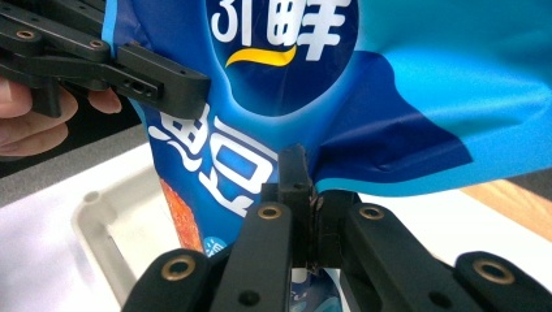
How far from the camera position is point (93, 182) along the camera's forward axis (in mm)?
333

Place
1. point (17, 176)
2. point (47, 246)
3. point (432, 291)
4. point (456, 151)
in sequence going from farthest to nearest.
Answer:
1. point (17, 176)
2. point (47, 246)
3. point (456, 151)
4. point (432, 291)

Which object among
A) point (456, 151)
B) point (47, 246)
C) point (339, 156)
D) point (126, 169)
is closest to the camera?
point (456, 151)

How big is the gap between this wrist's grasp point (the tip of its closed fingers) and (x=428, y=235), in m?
0.23

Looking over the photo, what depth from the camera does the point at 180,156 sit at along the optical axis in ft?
0.47

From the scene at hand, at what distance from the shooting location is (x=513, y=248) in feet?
0.86

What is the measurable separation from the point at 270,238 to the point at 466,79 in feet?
0.19

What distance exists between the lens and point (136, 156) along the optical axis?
14.07 inches

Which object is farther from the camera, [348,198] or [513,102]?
[348,198]

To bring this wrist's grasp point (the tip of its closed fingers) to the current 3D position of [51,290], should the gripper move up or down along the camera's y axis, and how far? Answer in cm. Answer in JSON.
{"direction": "down", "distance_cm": 11.0}

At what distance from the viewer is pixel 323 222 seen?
8.0cm

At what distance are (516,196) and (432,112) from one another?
1.179 feet

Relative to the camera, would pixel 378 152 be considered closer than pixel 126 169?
Yes

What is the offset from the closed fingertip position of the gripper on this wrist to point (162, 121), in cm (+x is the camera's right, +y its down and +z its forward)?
(-6.1, -2.2, 1.8)

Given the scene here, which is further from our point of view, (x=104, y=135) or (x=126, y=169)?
(x=104, y=135)

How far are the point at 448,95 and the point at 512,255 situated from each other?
281 millimetres

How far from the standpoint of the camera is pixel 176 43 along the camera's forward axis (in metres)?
0.11

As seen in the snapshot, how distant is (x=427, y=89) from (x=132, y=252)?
28.4 centimetres

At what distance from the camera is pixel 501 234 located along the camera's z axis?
0.27 metres

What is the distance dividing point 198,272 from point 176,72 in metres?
0.07

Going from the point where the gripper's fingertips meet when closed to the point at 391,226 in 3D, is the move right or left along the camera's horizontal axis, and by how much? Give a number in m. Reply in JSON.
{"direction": "right", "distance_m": 0.018}

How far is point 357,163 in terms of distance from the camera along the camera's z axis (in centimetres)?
8.4

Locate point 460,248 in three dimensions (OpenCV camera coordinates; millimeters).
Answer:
(173, 87, 263)

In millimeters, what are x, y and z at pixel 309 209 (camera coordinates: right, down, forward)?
(9, 15, 77)

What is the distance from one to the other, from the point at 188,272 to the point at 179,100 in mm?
67

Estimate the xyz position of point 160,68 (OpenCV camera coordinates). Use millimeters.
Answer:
(-39, -30, 97)

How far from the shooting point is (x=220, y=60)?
12.0 centimetres
